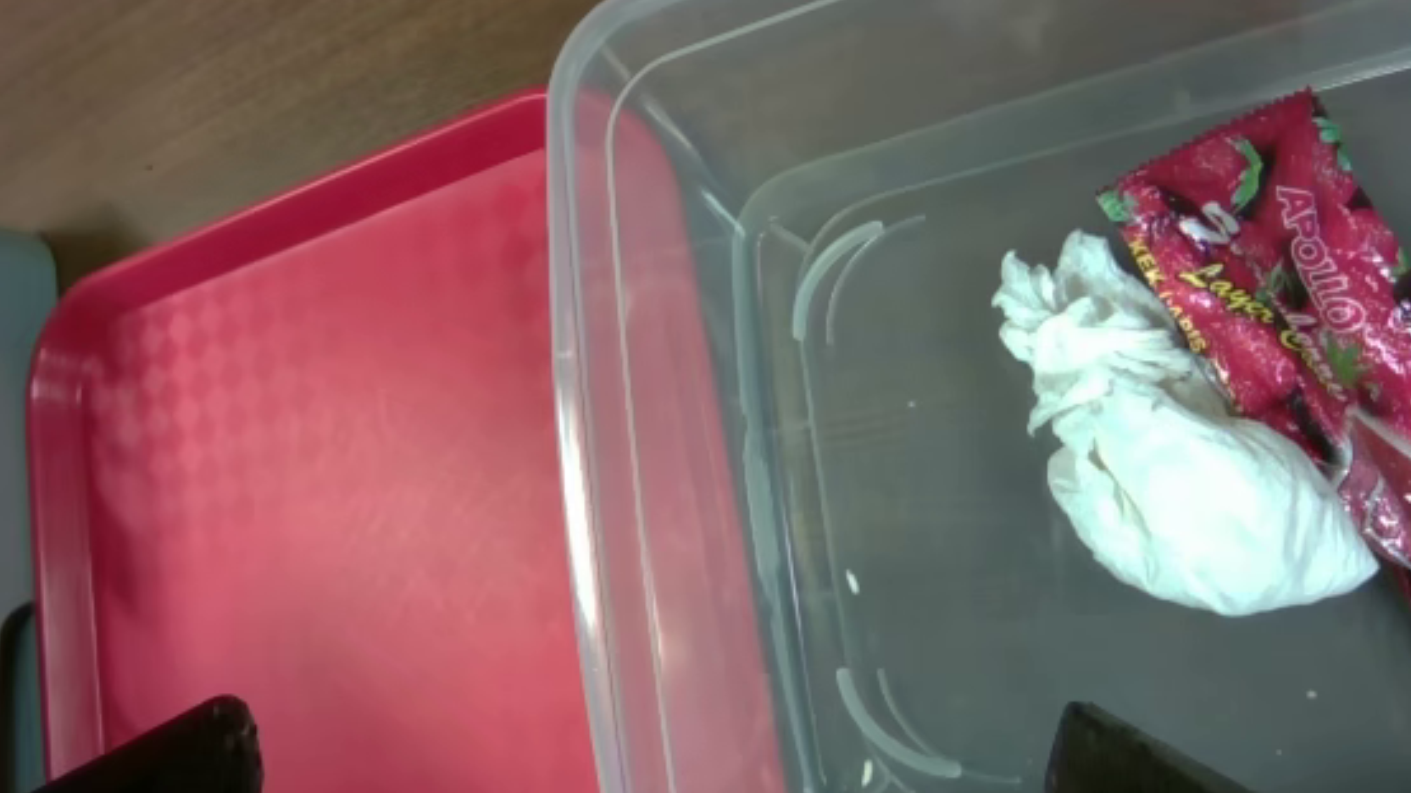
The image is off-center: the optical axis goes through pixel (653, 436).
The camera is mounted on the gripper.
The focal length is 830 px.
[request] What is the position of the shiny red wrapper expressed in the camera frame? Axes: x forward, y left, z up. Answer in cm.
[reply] (17.4, -14.2, 2.6)
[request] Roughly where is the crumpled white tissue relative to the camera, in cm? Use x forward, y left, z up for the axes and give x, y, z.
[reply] (15.9, -10.3, -0.8)
